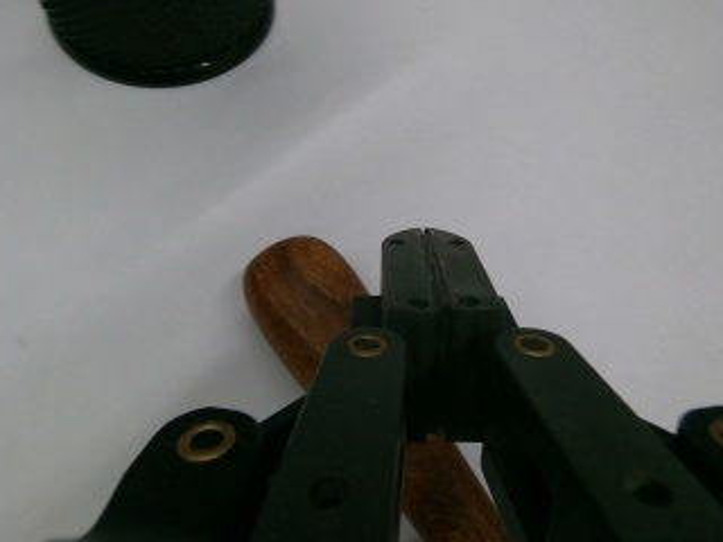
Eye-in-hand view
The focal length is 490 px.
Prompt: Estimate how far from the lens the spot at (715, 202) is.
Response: Maybe 17.9 centimeters.

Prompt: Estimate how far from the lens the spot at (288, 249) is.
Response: Maybe 13.7 centimeters.

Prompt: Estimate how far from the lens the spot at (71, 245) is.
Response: Maybe 15.4 centimeters.

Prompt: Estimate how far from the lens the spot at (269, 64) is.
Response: Maybe 18.9 centimeters.

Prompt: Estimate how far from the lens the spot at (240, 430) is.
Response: Maybe 6.3 centimeters.

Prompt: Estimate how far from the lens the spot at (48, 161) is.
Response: Maybe 16.5 centimeters.

